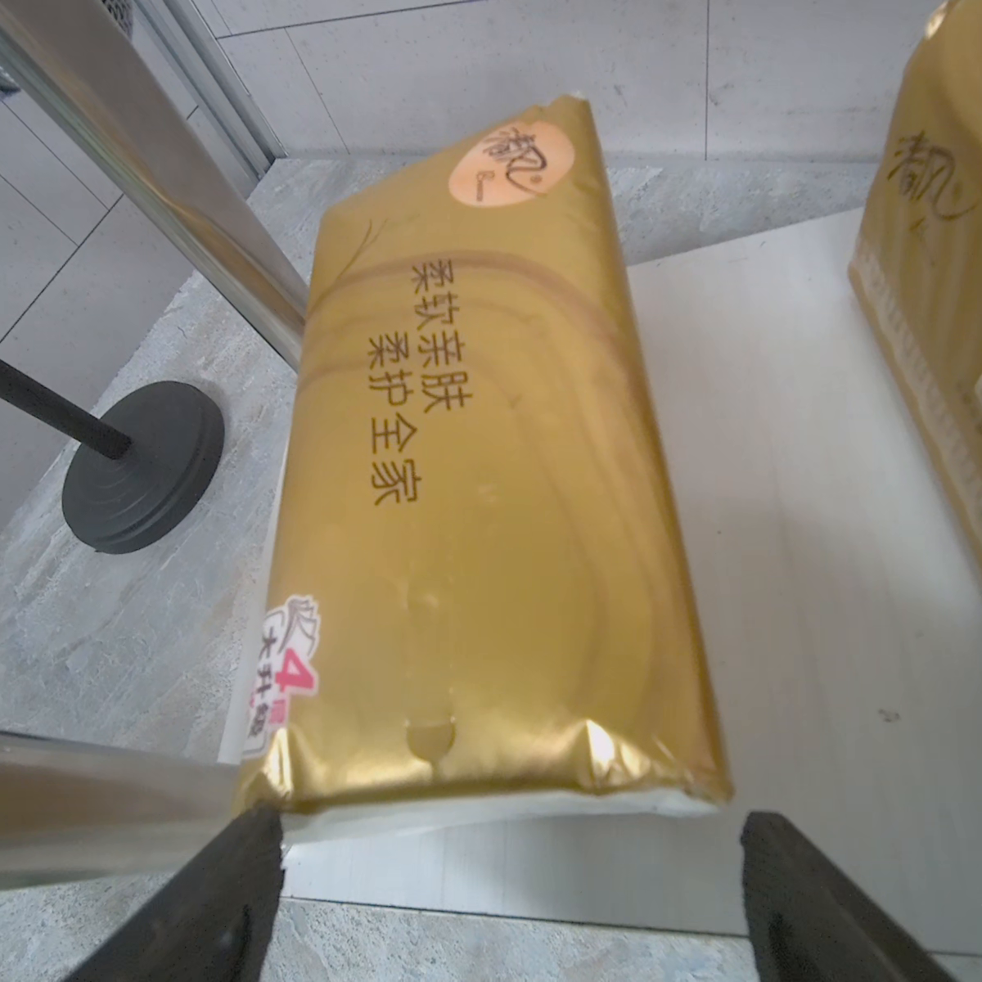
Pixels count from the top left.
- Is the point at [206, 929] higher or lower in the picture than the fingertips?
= lower
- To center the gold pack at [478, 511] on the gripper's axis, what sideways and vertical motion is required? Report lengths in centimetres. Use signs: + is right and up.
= [-0.6, 4.4]
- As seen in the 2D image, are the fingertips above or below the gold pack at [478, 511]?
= below
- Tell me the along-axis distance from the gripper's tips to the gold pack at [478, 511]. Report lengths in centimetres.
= 2.6
